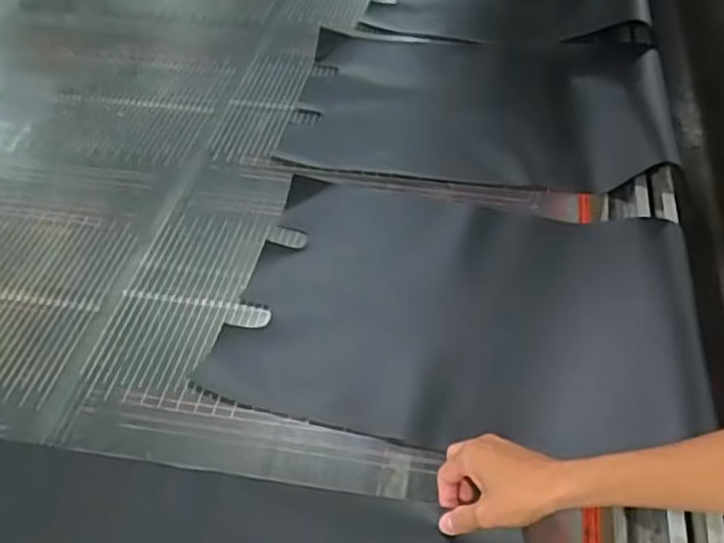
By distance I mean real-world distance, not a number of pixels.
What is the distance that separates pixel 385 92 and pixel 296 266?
383mm

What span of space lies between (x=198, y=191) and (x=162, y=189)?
48 millimetres

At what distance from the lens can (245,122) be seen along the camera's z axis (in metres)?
1.027

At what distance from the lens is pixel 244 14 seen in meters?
1.188

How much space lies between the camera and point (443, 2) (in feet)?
4.016

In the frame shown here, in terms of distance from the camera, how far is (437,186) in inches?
35.75

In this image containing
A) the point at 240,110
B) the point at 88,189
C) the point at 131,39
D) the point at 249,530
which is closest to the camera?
the point at 249,530

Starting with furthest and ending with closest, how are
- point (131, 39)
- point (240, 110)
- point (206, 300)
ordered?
point (131, 39), point (240, 110), point (206, 300)

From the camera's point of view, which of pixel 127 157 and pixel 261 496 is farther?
pixel 127 157

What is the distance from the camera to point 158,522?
615 millimetres

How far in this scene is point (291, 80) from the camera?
107.1cm

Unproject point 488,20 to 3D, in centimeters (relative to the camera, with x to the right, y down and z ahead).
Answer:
(22.6, -44.8, 120.0)

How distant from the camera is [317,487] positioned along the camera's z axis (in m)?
0.656

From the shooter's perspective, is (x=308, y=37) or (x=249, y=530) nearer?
(x=249, y=530)

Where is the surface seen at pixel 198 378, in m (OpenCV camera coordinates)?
(-0.173, 0.114, 0.734)

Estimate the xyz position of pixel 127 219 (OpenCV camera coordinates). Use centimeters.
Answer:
(-30.2, -6.7, 89.7)

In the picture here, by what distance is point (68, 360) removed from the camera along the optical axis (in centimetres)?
76.3

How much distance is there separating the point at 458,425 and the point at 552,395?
0.343 feet

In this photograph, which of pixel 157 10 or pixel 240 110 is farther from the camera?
pixel 157 10

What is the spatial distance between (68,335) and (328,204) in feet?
1.135

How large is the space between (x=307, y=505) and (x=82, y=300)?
389 millimetres

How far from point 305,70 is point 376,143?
0.194m

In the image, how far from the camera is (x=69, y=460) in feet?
2.235
